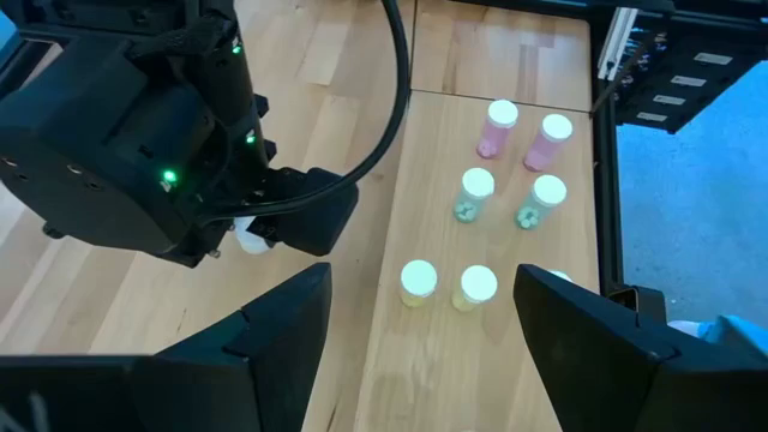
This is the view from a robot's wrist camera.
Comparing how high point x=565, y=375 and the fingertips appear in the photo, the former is lower.
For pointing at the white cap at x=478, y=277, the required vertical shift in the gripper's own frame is down.
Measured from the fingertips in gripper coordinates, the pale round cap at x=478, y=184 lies 6.3 cm to the right, 2.7 cm down and 21.4 cm forward.
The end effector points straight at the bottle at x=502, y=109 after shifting 9.2 cm to the right and 2.9 cm up.
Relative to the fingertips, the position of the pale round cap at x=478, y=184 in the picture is higher.
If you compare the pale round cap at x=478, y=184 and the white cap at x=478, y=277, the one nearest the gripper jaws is the white cap.
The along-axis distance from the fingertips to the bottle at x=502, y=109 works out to 26.5 cm.
